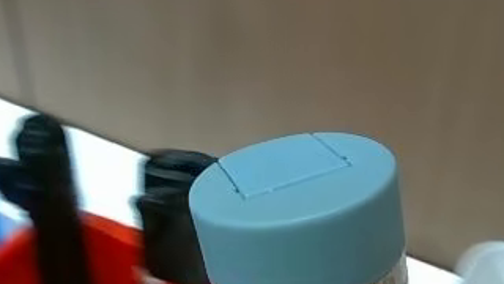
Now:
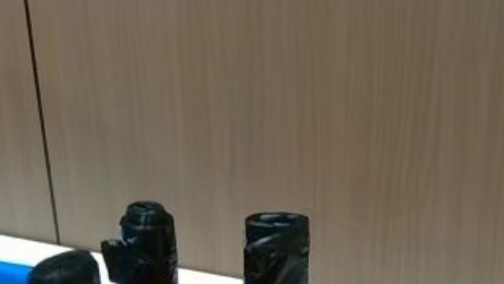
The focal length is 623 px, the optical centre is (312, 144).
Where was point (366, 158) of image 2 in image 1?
[342, 73]
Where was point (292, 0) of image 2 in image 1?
out of view
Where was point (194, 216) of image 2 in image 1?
[158, 104]
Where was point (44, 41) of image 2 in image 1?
out of view
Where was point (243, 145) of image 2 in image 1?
[208, 35]
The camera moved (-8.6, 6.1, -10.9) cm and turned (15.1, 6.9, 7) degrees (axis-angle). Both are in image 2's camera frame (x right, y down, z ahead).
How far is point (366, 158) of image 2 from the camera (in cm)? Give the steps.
In image 1: (342, 73)
Lens distortion: small
With the camera's turn undone = (342, 73) rotated by (-15.1, -6.9, -7) degrees = (268, 239)
Disparity in x = 268 - 366 = -98 px
Pixels from centre = 268 - 312 = -44 px
Depth = (focal length * move right - pixels from centre * move ahead) / disparity = (623 * (-8.6) - (-44) * (-10.9)) / (-98) = (-5357.8 - 479.6) / (-98) = -5837.4 / (-98) = 59.6 cm
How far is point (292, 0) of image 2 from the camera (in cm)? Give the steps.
In image 1: out of view, so can't triangulate
Estimated depth ~ 57.1 cm
